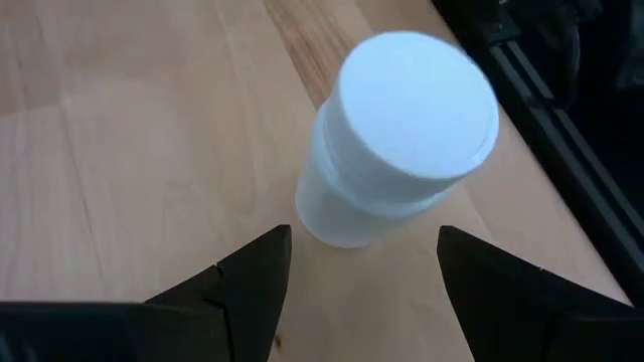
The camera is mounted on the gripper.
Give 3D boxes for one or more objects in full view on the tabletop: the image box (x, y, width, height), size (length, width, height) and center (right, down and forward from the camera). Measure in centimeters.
1. white pill bottle: [296, 31, 203, 217]; [3.3, 3.2, 7.1]; [1.3, -0.3, 9.5] cm

